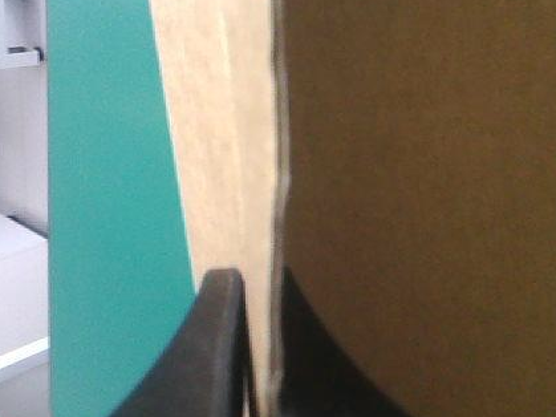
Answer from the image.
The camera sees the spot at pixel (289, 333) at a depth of 9.4 centimetres.
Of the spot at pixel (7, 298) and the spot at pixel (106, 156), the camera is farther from the spot at pixel (7, 298).
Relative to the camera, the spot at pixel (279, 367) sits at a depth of 8.6 centimetres.
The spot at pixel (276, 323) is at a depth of 9.5 centimetres.
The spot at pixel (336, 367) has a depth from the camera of 8.6 centimetres.
